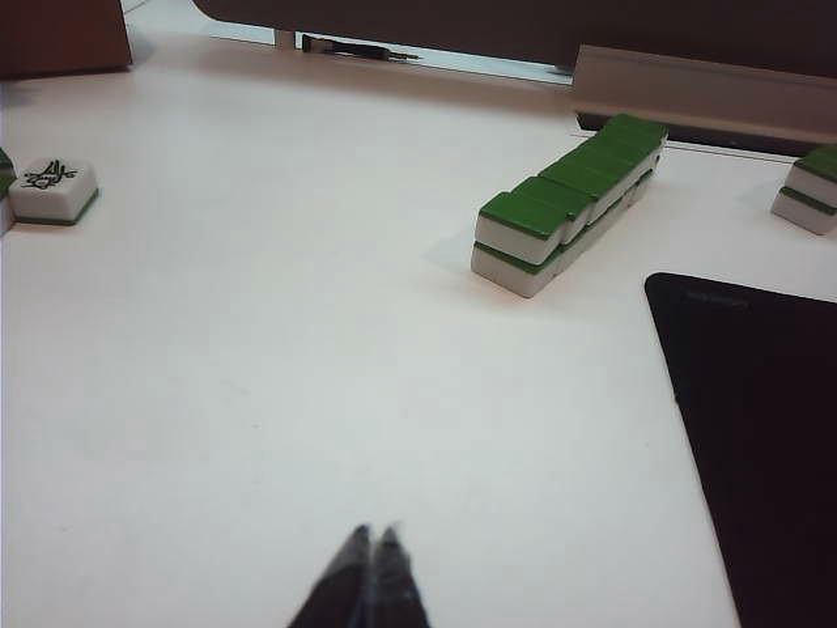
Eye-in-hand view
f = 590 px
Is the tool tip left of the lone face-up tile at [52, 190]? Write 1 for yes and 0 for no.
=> 0
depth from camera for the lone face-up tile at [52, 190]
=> About 34.2 cm.
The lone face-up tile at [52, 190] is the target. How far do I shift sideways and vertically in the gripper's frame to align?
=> 20.9 cm to the left, 2.3 cm down.
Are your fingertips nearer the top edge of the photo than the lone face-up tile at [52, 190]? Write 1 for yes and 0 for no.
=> 0.
